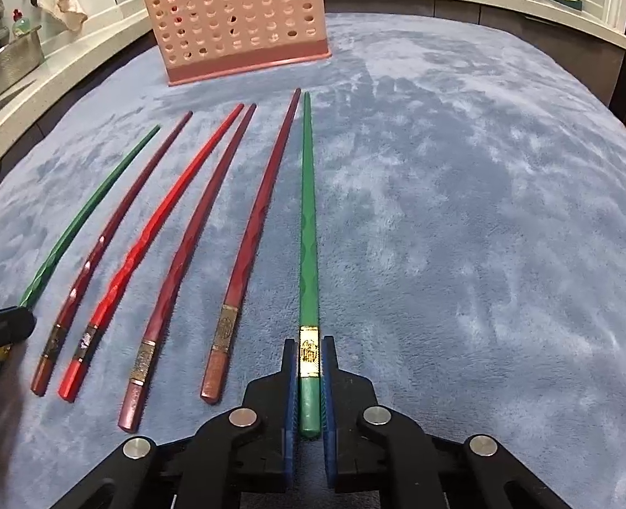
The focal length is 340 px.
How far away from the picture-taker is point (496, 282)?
133 millimetres

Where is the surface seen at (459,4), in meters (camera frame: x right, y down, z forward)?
(0.354, -0.608, 0.611)

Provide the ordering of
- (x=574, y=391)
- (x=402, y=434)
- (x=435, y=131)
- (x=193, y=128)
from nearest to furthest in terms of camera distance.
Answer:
(x=402, y=434)
(x=574, y=391)
(x=435, y=131)
(x=193, y=128)

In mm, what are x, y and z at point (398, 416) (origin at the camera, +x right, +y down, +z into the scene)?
(21, 39, 74)

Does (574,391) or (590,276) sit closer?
(574,391)

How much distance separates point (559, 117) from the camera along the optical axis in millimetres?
209

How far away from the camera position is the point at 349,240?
0.158 m

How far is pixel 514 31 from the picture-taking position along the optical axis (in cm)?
62.9

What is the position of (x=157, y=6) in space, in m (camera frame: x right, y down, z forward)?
(-0.159, -0.258, 0.259)

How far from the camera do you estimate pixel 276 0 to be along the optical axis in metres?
0.265

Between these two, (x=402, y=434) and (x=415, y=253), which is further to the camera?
(x=415, y=253)

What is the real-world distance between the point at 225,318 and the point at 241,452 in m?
0.074

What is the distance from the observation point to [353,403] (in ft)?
0.270

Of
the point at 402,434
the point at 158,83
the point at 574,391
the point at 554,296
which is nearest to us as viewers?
the point at 402,434

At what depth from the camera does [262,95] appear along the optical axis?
0.869ft

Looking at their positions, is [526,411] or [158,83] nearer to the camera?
[526,411]

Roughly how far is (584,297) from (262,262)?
0.152 metres

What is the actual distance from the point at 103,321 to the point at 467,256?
0.173 m

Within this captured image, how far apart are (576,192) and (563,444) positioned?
0.146 metres

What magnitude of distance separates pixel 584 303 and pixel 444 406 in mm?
84

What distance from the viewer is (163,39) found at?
29.0cm

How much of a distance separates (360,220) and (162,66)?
415 mm

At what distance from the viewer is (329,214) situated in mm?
170
